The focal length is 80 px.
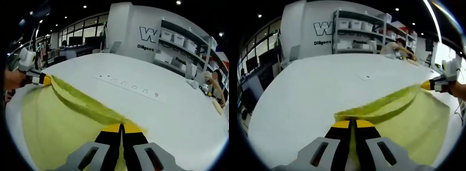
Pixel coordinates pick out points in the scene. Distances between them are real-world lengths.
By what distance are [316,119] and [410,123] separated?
0.195m

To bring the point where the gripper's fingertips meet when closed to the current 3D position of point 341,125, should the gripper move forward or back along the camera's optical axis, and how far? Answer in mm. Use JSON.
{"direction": "back", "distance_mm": 34}

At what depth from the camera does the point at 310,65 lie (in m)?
0.406

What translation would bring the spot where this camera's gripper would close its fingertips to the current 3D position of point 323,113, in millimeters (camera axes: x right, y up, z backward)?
(-59, -8, -17)

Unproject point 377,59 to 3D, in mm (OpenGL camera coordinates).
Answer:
(212, 230, -623)

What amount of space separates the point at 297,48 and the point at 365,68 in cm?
178.4

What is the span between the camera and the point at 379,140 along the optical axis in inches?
2.22

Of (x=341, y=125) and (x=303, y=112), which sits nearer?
(x=341, y=125)

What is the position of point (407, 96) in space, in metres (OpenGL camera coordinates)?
(0.170, -0.035, -0.190)

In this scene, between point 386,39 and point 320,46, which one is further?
point 386,39

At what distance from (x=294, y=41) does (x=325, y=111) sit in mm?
2233

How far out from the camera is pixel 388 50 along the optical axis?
1.161 metres

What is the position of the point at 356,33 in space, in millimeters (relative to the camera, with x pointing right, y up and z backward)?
(123, 1761, -2158)

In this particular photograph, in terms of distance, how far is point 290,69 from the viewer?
0.364 metres

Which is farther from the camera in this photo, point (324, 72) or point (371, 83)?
point (324, 72)

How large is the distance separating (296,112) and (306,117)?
34 millimetres

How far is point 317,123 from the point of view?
0.119 meters

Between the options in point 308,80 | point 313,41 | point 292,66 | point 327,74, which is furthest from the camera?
point 313,41

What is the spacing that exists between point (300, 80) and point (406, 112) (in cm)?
35.8

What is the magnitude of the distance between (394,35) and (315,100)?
3151 millimetres

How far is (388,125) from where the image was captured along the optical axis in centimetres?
11.4

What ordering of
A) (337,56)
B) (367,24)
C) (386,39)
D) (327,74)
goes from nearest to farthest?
(327,74) < (337,56) < (367,24) < (386,39)

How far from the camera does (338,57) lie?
0.595 metres

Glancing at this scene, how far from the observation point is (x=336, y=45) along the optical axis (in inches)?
61.70

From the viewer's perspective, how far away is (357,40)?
2.313m

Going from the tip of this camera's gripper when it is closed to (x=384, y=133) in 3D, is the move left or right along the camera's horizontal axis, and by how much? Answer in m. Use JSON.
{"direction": "right", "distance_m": 0.055}

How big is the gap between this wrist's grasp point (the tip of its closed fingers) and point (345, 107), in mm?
38
